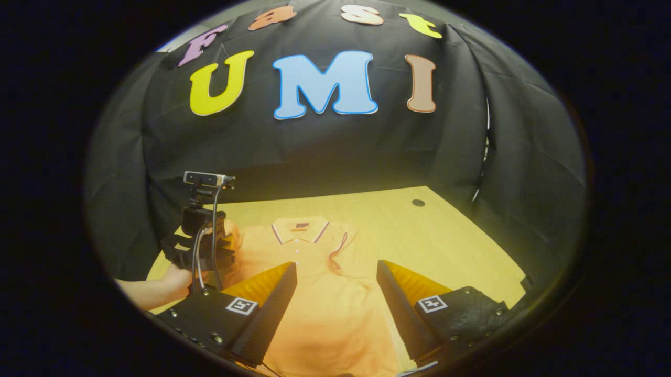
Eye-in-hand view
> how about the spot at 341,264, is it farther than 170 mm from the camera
Yes.
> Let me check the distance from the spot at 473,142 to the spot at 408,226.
Roughly 577 mm.
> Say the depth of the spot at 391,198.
Roughly 661 mm.
